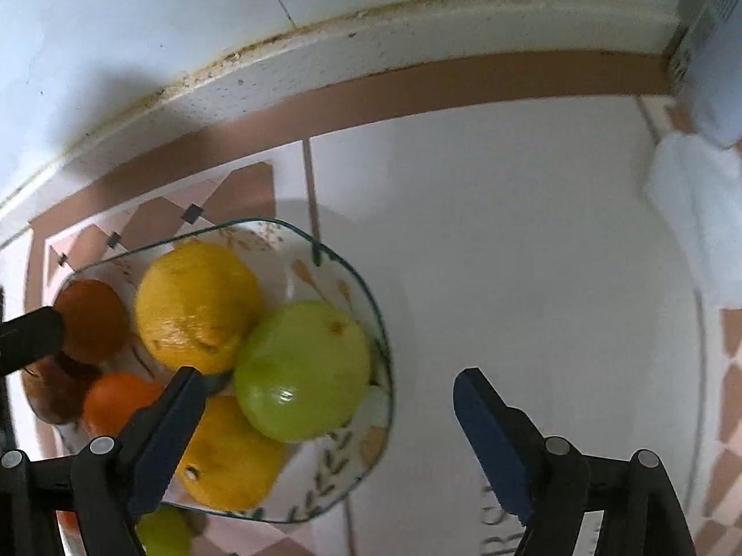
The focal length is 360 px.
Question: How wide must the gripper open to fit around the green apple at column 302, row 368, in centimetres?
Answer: My estimate is 5.1 cm.

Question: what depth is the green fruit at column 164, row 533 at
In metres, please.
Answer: Roughly 0.160 m.

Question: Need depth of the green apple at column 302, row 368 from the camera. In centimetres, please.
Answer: I'd estimate 12.3 cm.

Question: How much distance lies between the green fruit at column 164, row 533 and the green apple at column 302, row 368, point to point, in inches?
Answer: ~6.3 in

